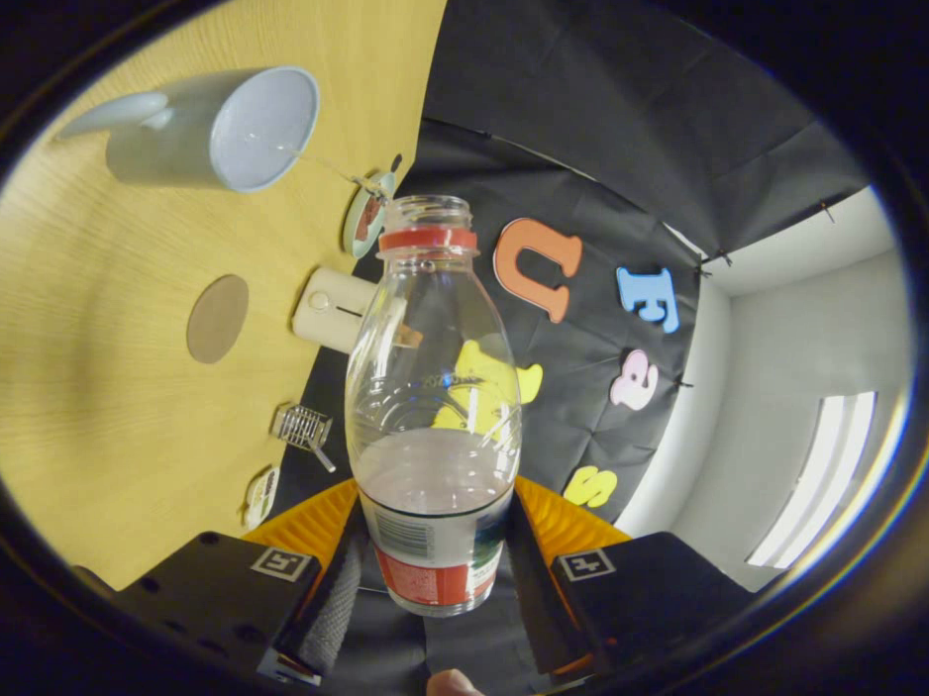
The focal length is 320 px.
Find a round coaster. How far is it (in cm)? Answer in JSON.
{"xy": [217, 318], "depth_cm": 24.4}
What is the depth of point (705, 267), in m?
1.194
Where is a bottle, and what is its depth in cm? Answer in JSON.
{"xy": [432, 399], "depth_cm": 9.1}
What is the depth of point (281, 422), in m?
0.514
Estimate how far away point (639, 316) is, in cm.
107.5
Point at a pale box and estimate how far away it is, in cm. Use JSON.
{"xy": [328, 308], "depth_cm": 44.2}
